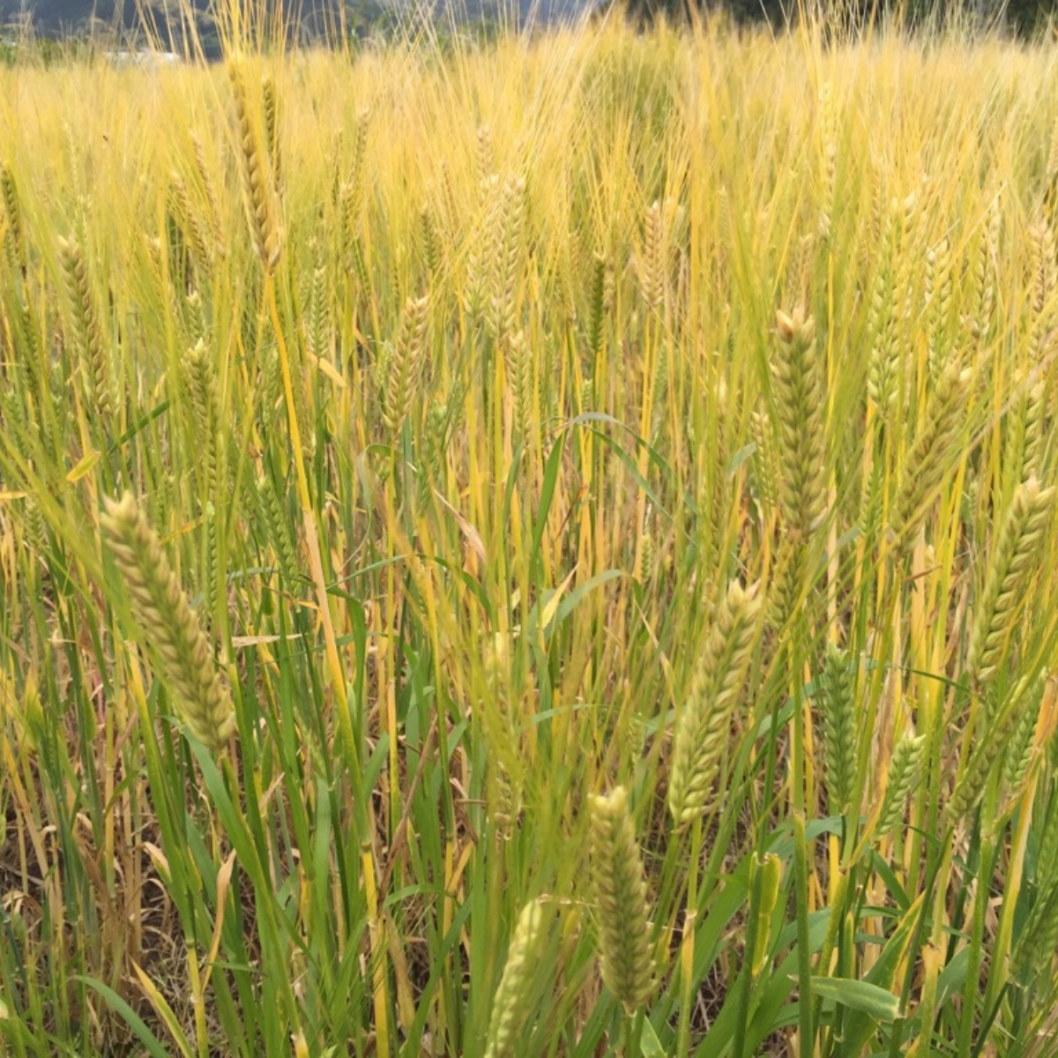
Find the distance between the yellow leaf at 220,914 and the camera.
From the viewpoint of this photo, the yellow leaf at 220,914 is 22.6 inches away.
